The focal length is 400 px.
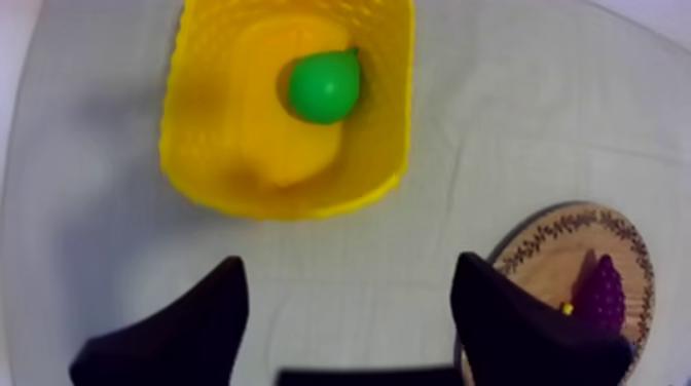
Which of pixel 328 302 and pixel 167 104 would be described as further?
pixel 328 302

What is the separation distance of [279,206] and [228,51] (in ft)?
0.574

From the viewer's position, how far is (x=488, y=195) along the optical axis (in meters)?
0.428

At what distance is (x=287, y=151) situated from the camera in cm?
39.1

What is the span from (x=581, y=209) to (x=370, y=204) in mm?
259

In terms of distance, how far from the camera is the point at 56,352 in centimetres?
37.7

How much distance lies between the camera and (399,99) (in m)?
0.319

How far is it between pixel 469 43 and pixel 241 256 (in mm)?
357

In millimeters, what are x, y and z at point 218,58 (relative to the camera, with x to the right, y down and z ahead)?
(-122, -134, 355)

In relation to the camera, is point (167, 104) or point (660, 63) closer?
point (167, 104)

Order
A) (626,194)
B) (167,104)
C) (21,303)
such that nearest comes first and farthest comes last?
(167,104) → (21,303) → (626,194)

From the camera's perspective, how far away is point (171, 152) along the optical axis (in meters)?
0.277

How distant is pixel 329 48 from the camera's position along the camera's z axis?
0.396 meters

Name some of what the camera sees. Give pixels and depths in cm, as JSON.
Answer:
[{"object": "small green toy pear", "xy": [324, 86], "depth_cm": 34.4}, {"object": "yellow plastic lattice basket", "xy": [206, 175], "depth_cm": 31.1}]

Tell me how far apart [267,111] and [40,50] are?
0.344 metres

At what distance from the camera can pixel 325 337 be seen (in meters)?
0.408

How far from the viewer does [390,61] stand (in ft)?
1.107

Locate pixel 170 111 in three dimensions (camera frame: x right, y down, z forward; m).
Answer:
(-0.134, -0.065, 0.280)
